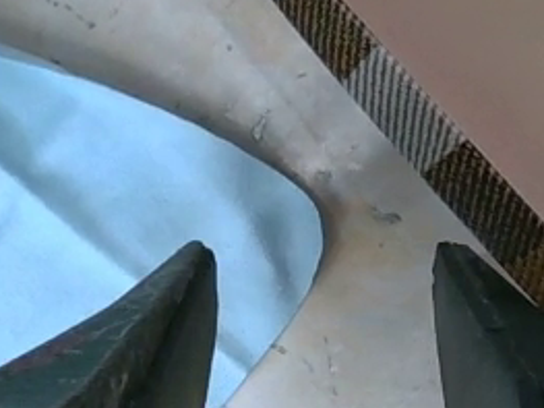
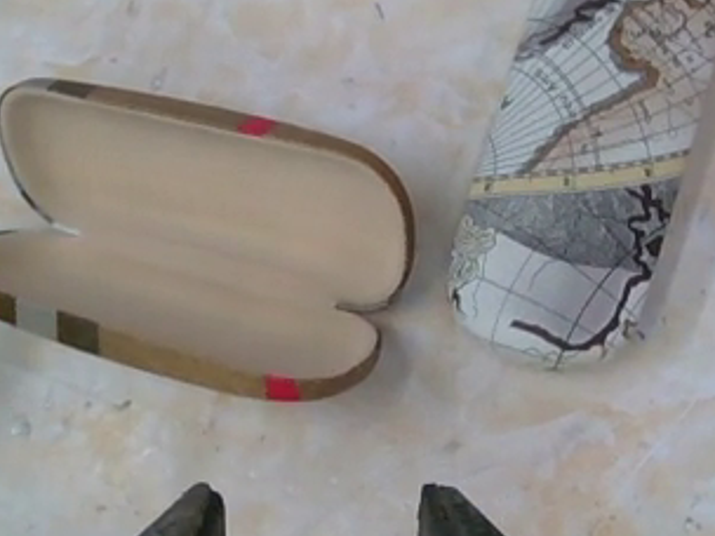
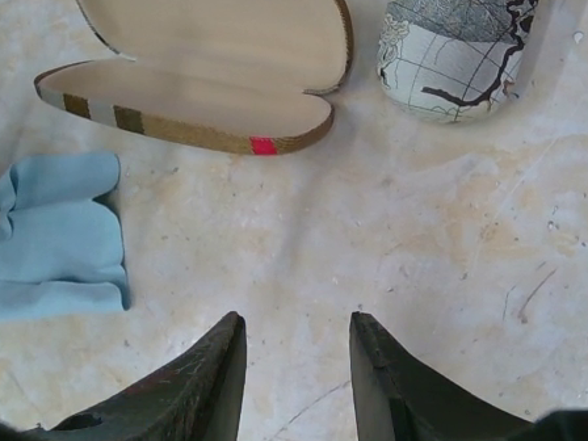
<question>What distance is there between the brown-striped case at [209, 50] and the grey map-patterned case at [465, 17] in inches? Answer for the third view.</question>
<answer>5.7</answer>
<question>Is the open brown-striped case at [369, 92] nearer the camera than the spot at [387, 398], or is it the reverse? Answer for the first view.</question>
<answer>open brown-striped case at [369, 92]</answer>
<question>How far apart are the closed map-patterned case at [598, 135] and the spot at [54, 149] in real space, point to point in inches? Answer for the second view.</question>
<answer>7.5</answer>
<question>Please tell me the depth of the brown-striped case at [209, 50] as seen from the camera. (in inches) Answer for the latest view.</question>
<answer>11.5</answer>
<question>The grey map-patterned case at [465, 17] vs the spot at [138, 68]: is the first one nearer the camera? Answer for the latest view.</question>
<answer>yes</answer>
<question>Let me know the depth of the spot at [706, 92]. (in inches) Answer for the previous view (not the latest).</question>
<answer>11.1</answer>
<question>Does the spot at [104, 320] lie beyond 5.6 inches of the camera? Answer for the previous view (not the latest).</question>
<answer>yes</answer>
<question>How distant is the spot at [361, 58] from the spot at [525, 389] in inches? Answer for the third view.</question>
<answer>6.8</answer>
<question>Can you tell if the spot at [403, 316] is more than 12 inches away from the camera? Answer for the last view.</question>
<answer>no</answer>
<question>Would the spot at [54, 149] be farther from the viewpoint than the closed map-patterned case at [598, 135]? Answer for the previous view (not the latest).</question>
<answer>yes</answer>
